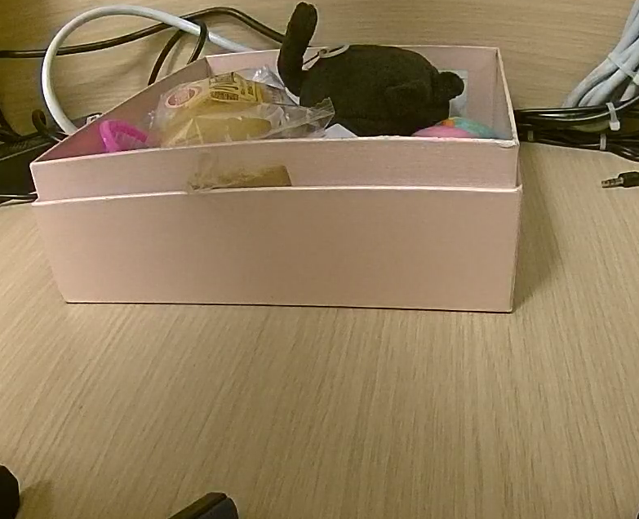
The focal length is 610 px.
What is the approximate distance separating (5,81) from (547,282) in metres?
0.48

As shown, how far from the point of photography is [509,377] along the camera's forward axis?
0.19 m

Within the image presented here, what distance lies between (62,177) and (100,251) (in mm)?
36

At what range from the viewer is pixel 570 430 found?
16.6cm

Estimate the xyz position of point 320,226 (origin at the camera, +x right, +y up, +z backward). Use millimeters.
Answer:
(0, 12, -221)

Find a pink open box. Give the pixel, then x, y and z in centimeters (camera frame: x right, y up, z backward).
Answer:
(289, 247), at (-1.1, 0.5, -22.8)

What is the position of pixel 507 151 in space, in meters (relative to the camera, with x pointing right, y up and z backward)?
(0.061, 0.037, -0.195)

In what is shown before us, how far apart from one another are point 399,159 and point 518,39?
0.873ft

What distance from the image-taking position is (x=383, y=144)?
203 mm

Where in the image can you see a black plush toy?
(374, 87)

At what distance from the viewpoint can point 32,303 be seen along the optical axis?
277mm

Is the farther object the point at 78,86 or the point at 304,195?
the point at 78,86

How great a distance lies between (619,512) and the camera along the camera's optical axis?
13.8 centimetres

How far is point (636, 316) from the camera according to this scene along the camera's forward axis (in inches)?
8.23

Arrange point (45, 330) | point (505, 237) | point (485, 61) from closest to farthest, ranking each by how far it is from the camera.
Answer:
point (505, 237), point (45, 330), point (485, 61)

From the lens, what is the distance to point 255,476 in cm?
16.8

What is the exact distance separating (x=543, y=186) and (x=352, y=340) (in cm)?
17.0

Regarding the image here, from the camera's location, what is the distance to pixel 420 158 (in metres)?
0.20

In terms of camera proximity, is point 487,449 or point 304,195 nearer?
point 487,449
